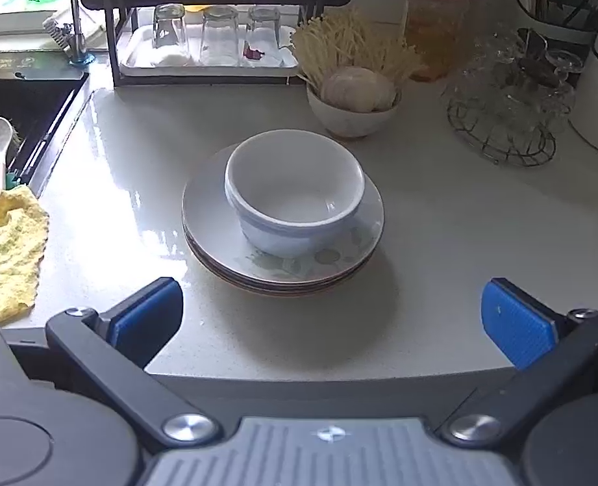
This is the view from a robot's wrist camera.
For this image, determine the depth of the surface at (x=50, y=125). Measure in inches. Roughly 26.1 inches.
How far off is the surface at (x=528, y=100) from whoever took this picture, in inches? Maybe 21.5 inches.
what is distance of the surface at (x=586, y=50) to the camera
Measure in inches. About 26.7 inches.
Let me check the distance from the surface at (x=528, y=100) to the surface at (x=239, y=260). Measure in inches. Somewhere around 16.0 inches.
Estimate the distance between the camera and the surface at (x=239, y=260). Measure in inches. 16.8 inches from the camera.
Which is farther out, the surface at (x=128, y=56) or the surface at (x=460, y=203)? It's the surface at (x=128, y=56).
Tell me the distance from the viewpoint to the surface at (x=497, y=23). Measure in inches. The surface at (x=497, y=23) sits about 24.6 inches away.
